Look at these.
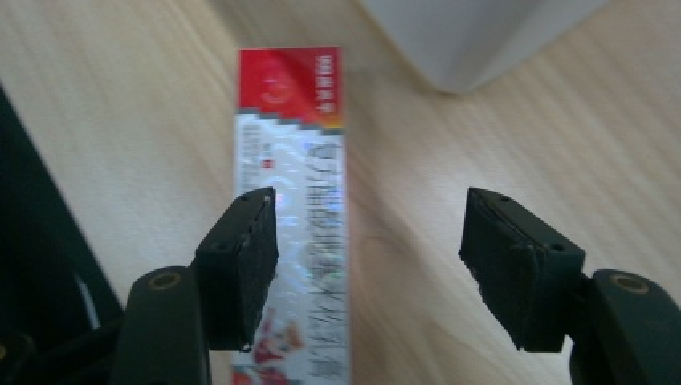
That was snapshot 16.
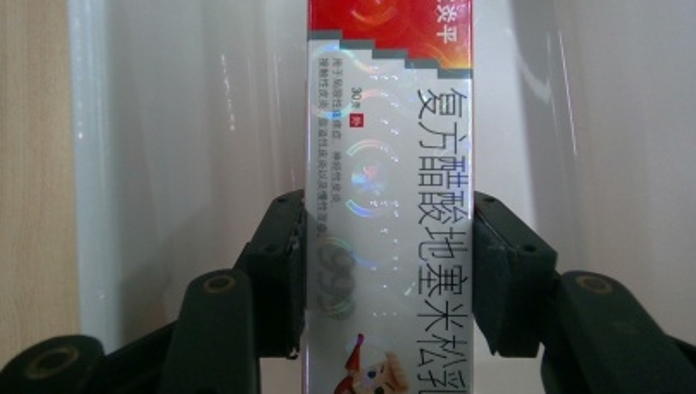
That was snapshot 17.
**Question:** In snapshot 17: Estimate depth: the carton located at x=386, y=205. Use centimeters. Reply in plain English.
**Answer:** Maybe 8.8 centimetres.

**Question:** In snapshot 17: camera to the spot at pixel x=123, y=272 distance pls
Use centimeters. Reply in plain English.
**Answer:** About 18.6 centimetres from the camera.

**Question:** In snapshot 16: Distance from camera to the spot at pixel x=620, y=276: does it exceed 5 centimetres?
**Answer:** Yes

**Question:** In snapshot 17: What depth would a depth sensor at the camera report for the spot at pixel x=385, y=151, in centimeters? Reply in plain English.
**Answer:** Depth: 8.8 centimetres.

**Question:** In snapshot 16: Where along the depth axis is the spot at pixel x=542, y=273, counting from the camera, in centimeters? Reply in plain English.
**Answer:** Somewhere near 6.8 centimetres.

